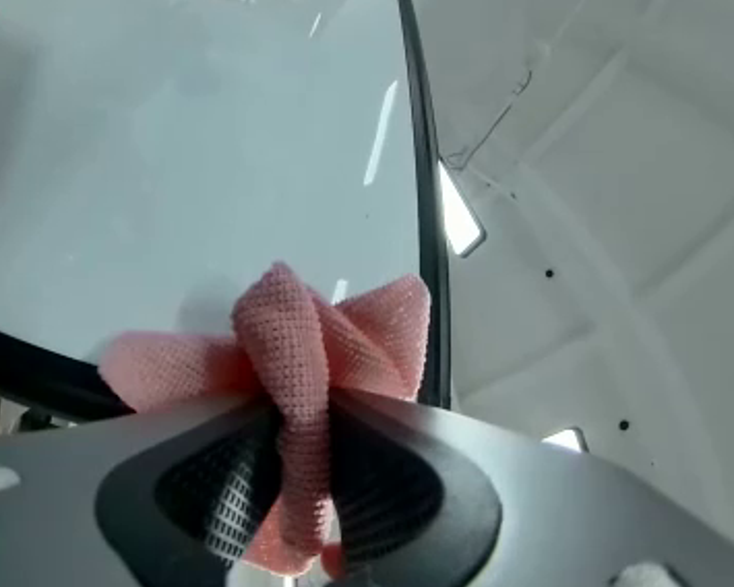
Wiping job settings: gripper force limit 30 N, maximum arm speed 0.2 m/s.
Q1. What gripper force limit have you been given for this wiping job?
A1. My gripper force limit for this job is 30 N.

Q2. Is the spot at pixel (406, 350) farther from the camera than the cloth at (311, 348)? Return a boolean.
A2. True

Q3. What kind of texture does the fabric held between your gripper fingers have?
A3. A waffle-like woven texture

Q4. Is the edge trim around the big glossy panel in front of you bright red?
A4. No, it's black.

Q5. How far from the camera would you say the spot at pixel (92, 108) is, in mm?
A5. 89 mm

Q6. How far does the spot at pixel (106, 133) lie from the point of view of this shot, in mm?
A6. 92 mm

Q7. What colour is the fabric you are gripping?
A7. The fabric is pink.

